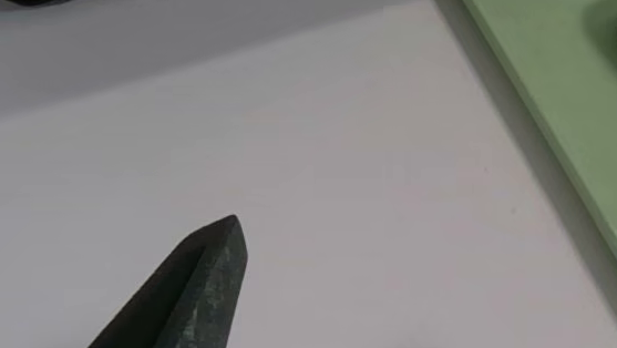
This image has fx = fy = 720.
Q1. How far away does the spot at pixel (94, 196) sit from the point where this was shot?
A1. Around 26.7 centimeters.

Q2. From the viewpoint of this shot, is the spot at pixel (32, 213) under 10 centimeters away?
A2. No

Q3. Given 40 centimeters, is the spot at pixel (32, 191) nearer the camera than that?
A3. Yes

